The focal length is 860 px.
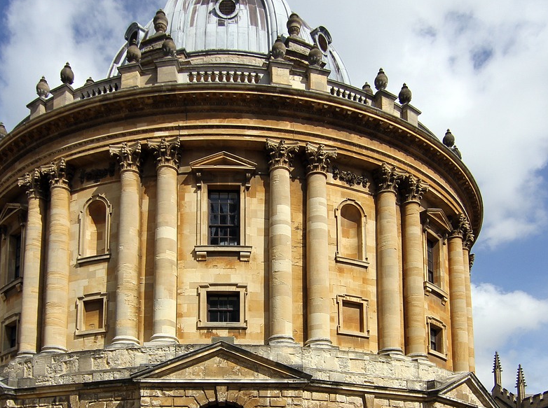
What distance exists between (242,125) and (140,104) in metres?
4.22

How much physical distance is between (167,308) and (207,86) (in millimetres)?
9010

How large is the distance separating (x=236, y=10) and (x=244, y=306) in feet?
65.3

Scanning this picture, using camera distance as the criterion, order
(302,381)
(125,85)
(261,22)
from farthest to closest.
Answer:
(261,22)
(125,85)
(302,381)

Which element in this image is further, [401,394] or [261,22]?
[261,22]

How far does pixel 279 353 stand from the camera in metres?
31.8

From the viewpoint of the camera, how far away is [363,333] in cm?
3496

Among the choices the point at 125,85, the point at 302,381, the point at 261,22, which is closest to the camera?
the point at 302,381

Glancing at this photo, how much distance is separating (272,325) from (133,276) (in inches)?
225

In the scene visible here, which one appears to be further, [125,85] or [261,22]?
[261,22]

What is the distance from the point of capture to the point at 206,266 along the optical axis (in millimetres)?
33972

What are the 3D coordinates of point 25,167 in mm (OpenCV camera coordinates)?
(-11042, -1614, 38576)

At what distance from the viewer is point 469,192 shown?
44.5 metres

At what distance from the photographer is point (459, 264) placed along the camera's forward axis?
141ft

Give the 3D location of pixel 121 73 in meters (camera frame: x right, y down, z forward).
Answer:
(-6.38, -5.48, 36.49)

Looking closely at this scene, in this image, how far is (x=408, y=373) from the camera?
3464 centimetres

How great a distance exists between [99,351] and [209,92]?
11007 mm

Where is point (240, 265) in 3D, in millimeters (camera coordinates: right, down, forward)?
(-1312, 2433, 34030)

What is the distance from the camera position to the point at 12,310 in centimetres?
3833

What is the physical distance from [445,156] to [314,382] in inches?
571

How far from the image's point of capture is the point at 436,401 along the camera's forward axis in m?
34.4

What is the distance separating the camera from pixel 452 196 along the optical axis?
42.5m
